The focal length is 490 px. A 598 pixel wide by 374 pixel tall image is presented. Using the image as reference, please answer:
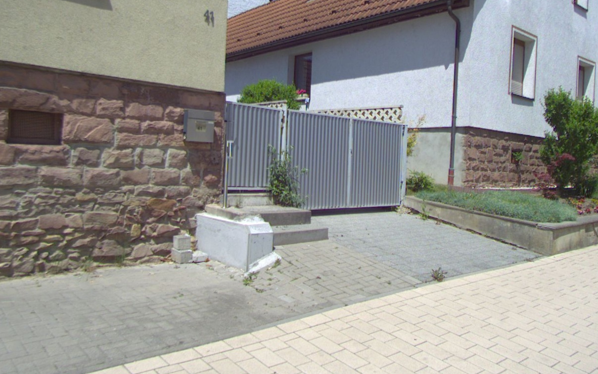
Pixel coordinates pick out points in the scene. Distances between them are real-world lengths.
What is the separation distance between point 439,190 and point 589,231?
2.43m

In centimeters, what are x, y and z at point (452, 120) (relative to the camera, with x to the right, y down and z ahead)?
(324, -136, 1034)

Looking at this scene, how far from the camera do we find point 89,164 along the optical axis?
5235mm

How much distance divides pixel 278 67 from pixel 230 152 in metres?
9.08

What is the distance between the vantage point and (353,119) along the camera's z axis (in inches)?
314

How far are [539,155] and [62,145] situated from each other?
10718 mm

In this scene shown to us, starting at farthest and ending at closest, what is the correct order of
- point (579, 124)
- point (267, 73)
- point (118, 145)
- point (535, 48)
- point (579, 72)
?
point (267, 73) → point (579, 72) → point (535, 48) → point (579, 124) → point (118, 145)

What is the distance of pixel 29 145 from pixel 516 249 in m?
6.34

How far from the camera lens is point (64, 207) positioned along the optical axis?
512cm

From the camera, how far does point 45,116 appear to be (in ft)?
16.6

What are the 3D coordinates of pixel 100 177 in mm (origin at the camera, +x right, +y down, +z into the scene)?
(-2141, -98, 5262)

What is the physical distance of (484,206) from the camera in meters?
7.88

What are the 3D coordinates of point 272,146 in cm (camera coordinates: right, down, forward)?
(-37, -55, 691)

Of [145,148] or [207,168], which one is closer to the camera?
[145,148]

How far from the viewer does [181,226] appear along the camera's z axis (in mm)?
6026

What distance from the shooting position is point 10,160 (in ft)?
15.5

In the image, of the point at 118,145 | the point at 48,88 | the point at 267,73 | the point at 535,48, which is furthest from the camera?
the point at 267,73

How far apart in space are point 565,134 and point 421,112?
2.98 metres

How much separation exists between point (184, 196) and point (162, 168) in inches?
17.6

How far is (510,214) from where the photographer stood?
7.56 metres

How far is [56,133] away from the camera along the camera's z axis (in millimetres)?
5127

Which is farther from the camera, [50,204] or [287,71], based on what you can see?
[287,71]

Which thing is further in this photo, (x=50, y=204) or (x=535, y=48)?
(x=535, y=48)
